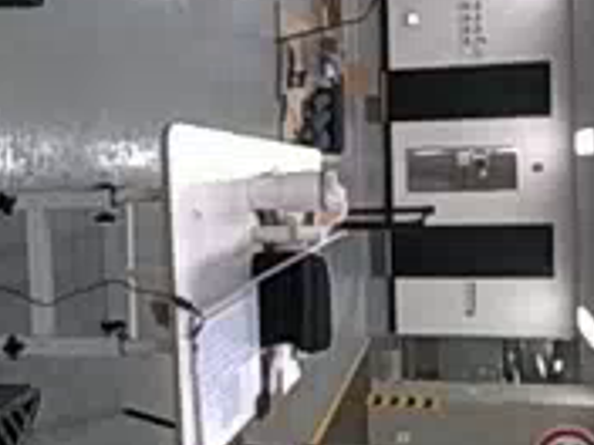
### Distance of point [275, 35] from the lens? In meters, please. A rough figure will do.
roughly 4.6 meters

### What is the depth value of point [268, 200]? In meters, please. A rough figure will do.
roughly 1.6 meters

### Estimate the distance from the camera to point [143, 119]. In meters, please. A rough figure will do.
roughly 2.8 meters

### Can you estimate how far point [460, 369] is from point [308, 15]? In meters, please. A rough figure will do.
roughly 5.5 meters

### Estimate the camera's range to point [379, 284]. In meters, please. A rough figure will do.
roughly 9.3 meters

### What's the range from the camera to point [308, 15]? In meters, please. A rough figure will do.
roughly 5.5 meters

### Could you estimate how far point [460, 369] is from the camera? In meters, please. A rough figure will do.
roughly 9.3 meters

